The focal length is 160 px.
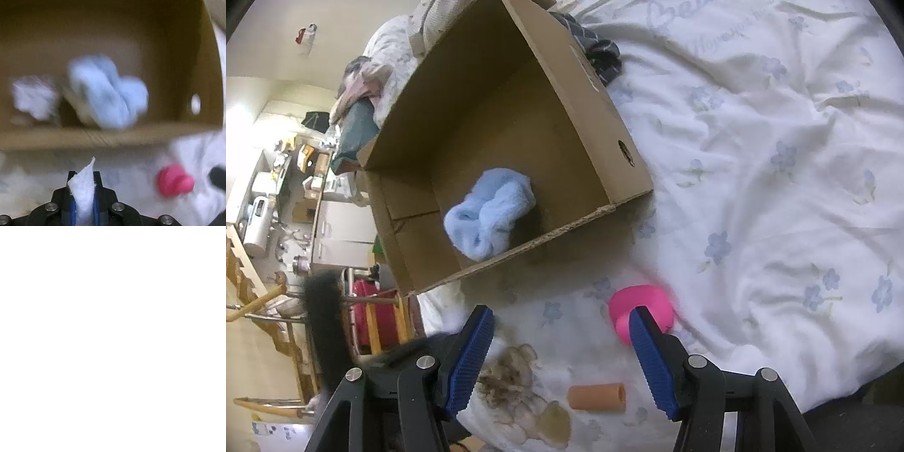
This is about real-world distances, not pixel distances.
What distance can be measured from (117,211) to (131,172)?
13.0 centimetres

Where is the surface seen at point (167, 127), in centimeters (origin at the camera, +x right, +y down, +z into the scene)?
(6.3, 1.5, 17.6)

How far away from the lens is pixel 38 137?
119 mm

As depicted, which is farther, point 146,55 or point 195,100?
point 146,55

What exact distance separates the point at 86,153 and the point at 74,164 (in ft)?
0.066

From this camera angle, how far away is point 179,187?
0.181 m

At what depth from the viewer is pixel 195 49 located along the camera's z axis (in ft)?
0.630

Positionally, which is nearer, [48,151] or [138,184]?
[48,151]

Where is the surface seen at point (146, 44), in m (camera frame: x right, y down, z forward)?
(0.056, -0.108, 0.233)

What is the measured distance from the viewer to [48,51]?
18.7 cm

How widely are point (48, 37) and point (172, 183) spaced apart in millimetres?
254

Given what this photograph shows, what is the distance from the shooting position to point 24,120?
0.172 m

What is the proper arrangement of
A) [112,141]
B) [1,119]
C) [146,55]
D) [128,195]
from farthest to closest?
[146,55], [128,195], [1,119], [112,141]

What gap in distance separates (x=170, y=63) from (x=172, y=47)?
0.029 meters

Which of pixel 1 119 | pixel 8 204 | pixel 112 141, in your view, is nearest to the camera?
pixel 112 141

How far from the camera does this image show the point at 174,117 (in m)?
0.241

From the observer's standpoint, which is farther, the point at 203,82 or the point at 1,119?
the point at 203,82

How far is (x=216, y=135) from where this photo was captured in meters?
0.263

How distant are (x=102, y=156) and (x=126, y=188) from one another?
0.053 metres

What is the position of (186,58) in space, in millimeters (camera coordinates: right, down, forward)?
(112, -82, 212)

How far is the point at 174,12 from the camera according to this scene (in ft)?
0.679

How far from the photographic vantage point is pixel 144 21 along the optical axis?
23.2 centimetres

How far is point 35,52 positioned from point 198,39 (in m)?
0.219
